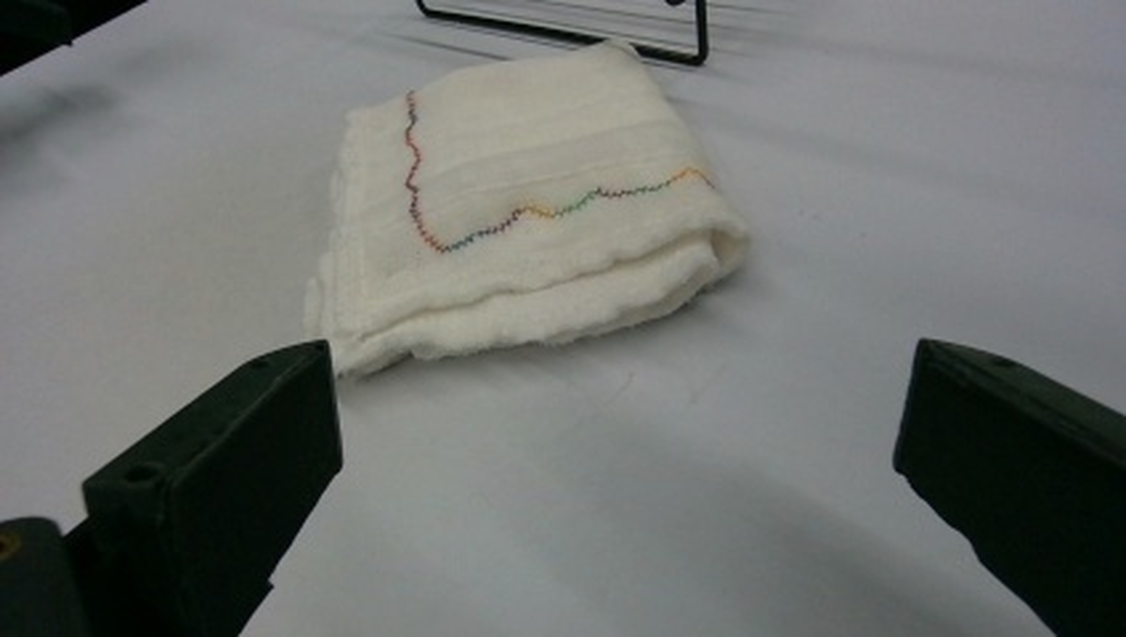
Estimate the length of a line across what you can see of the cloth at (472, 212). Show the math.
Actual size ≈ 13.1 cm
Endpoints: (332, 237), (709, 171)
Size in the image = √((709 - 332)² + (237 - 171)²) = 383 px
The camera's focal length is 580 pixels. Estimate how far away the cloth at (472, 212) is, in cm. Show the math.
Depth = focal length × actual size / size in the image = 580 × 13.1 / 383 = 19.8 cm
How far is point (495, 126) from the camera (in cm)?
22.5
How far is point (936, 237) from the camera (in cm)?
16.7
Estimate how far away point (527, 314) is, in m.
0.172
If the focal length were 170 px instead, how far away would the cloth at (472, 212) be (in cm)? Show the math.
Depth = focal length × actual size / size in the image = 170 × 13.1 / 383 = 5.8 cm
